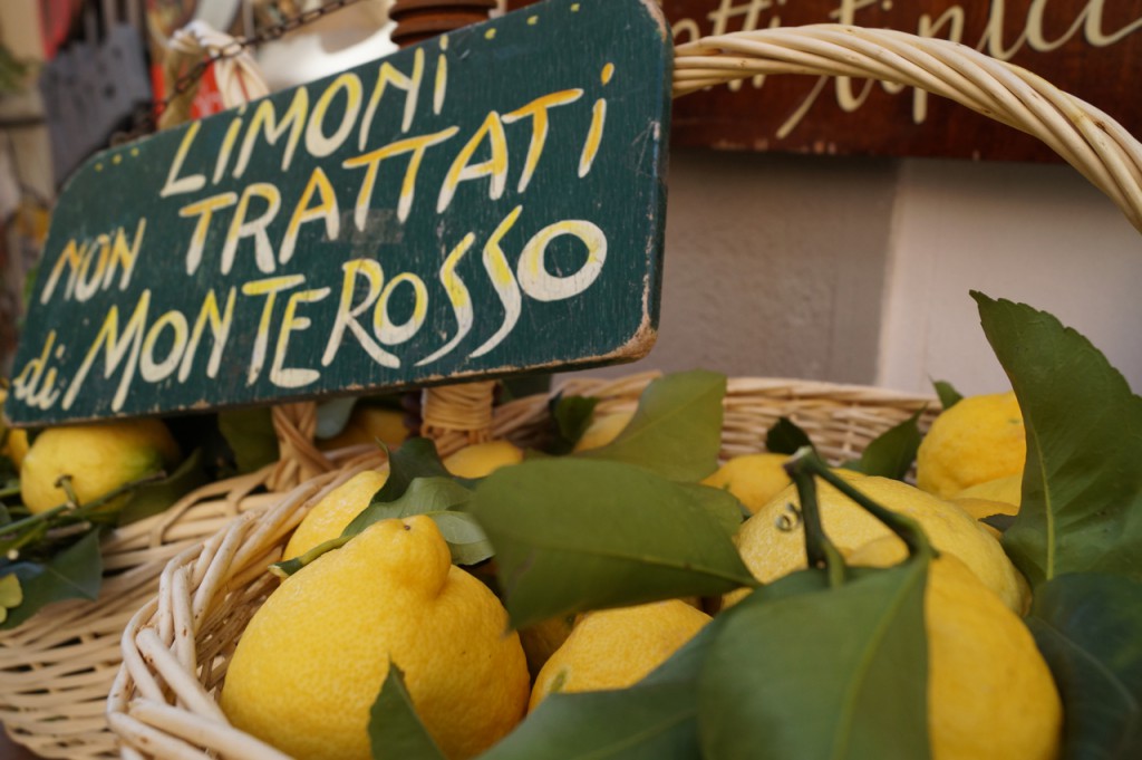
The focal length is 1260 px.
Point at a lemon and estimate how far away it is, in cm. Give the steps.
Position in the image: (863, 528)
Endpoints: (745, 521), (998, 541)
Apparent size = √((998 − 745)² + (541 − 521)²) = 254 px
True size ≈ 9.1 cm
Depth = focal length × true size / apparent size = 1260 × 9.1 / 254 = 45.1 cm
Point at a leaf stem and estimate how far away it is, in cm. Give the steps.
Position in the image: (876, 510)
Endpoints: (799, 453), (938, 555)
Apparent size = √((938 − 799)² + (555 − 453)²) = 172 px
True size ≈ 4.9 cm
Depth = focal length × true size / apparent size = 1260 × 4.9 / 172 = 35.9 cm
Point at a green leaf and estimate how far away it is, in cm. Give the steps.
Position in the image: (599, 537)
Endpoints: (480, 523), (741, 558)
Apparent size = √((741 − 480)² + (558 − 523)²) = 263 px
True size ≈ 7.6 cm
Depth = focal length × true size / apparent size = 1260 × 7.6 / 263 = 36.4 cm
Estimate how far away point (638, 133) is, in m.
0.59
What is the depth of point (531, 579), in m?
0.35
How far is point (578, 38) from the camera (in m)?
0.64
